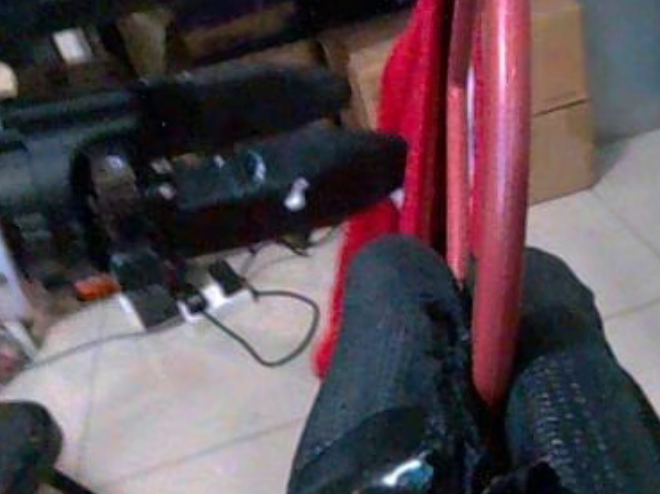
what depth is pixel (241, 116) at
a: 44 centimetres
b: 22 centimetres
c: 6 centimetres
d: 11 centimetres
b
how far is it pixel (52, 230) to pixel (229, 230)
a: 20 centimetres
b: 9 centimetres
c: 4 centimetres
d: 2 centimetres
c
What distance is pixel (140, 115) from the camera at?
a: 4 centimetres
b: 20 centimetres
c: 12 centimetres
d: 7 centimetres
b
